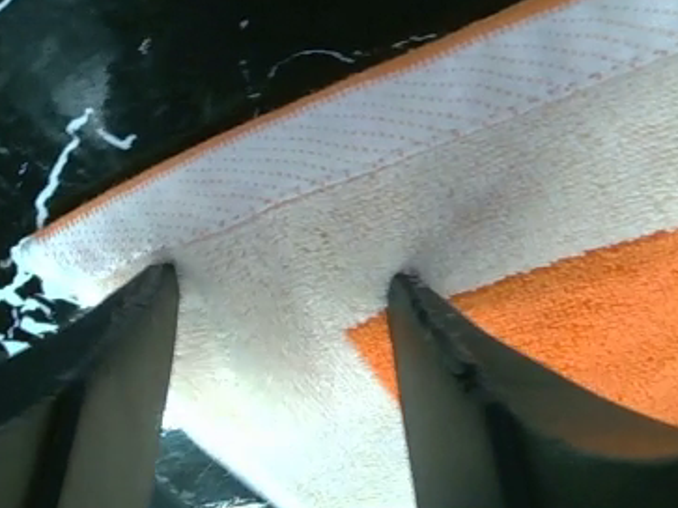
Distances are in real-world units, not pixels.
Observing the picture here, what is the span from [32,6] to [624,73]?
0.096 m

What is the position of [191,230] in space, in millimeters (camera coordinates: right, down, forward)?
(-29, -5, 142)

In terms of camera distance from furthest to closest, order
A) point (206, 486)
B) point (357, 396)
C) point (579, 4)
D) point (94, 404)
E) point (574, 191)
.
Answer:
point (206, 486), point (357, 396), point (574, 191), point (579, 4), point (94, 404)

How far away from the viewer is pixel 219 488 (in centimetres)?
21.2

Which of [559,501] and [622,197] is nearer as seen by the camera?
[559,501]

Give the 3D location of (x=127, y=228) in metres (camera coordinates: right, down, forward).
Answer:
(-0.042, -0.005, 0.141)

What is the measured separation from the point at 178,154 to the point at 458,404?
0.219 feet

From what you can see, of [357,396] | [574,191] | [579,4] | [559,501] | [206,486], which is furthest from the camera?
[206,486]

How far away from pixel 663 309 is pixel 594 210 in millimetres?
33

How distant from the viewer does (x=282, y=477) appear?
200 mm

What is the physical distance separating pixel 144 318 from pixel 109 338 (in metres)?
0.014

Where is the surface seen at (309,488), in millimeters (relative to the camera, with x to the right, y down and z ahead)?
(-9, 64, 204)

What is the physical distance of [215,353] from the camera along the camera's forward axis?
0.166 metres

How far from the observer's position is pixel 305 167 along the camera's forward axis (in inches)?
5.18

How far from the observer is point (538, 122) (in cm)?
12.5

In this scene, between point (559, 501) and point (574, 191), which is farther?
point (574, 191)

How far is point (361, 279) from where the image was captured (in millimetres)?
151

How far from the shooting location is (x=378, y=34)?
0.375 ft

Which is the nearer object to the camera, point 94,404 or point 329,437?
point 94,404

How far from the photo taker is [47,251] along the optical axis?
0.480ft

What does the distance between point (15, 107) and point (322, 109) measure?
54 millimetres

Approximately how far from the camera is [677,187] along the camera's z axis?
135 millimetres

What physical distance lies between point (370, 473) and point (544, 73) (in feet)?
0.396
